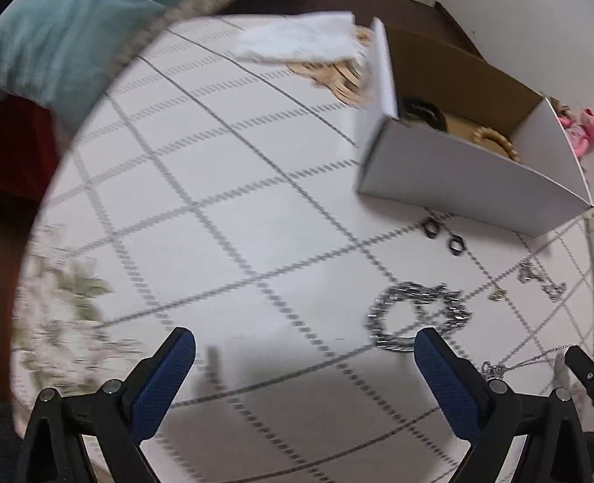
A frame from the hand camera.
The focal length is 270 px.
Check which of pixel 204,181 and the open white cardboard box at 468,168 is farther from the camera. pixel 204,181
Based on this photo, what's the distance between the open white cardboard box at 468,168 and pixel 504,178? 2.6 cm
Find the depth of pixel 379,360. 13.6 cm
Judging from the image, how far is pixel 164,317 from pixel 379,360? 12.6 cm
I want the one farther from the camera, pixel 164,317 or pixel 334,133. pixel 334,133
Pixel 431,418 is how far from pixel 334,133? 20.6 cm
What distance is pixel 311,377 from the camera at? 13.2 cm
